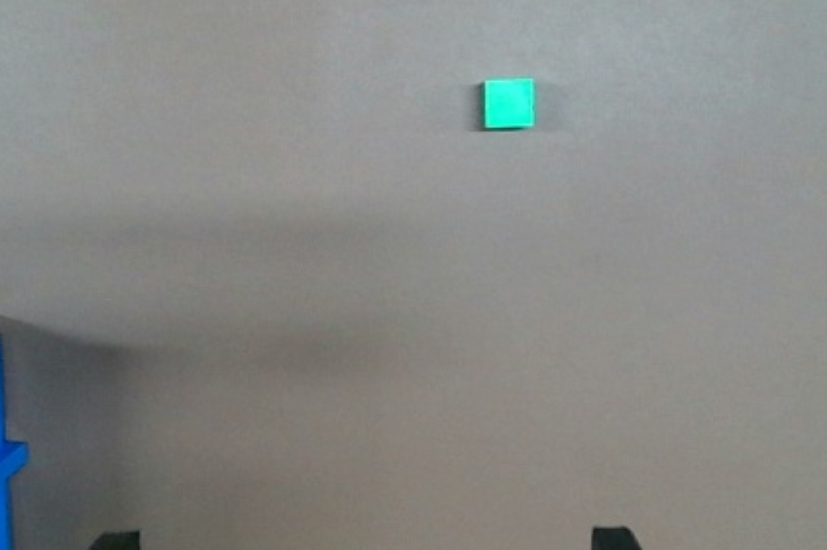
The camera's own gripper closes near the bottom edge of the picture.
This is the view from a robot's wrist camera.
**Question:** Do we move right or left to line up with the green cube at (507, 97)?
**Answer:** right

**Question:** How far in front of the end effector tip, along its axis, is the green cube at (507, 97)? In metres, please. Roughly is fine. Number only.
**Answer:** 0.41

